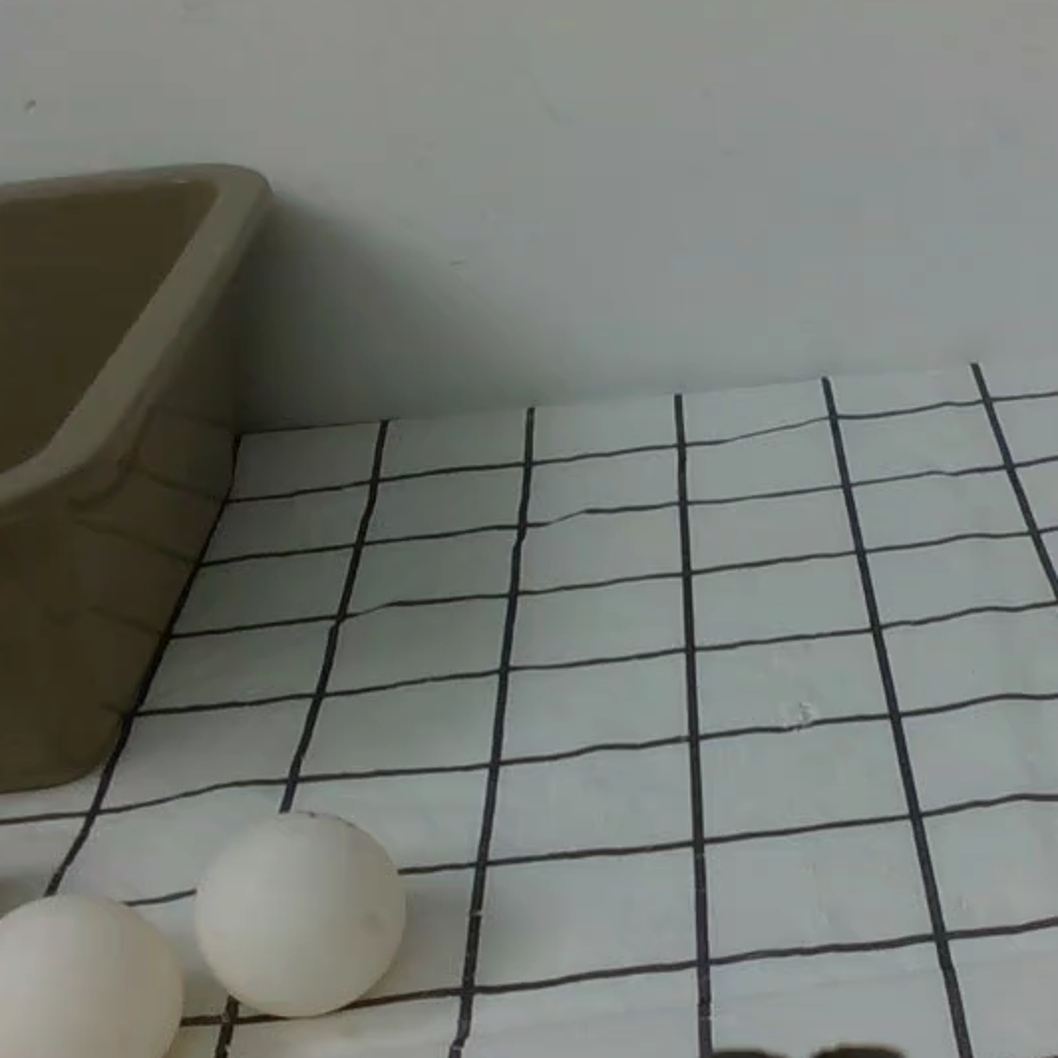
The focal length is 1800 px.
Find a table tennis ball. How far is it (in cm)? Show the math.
Position in the image: (301, 887)
Endpoints: (227, 987), (375, 839)
Size in pixels = √((375 - 227)² + (987 - 839)²) = 209 px
Physical size ≈ 4.0 cm
Distance = focal length · physical size / size in pixels = 1800 · 4.0 / 209 = 34.4 cm
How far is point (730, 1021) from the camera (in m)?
0.349
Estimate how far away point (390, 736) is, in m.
0.445
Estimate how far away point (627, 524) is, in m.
0.523
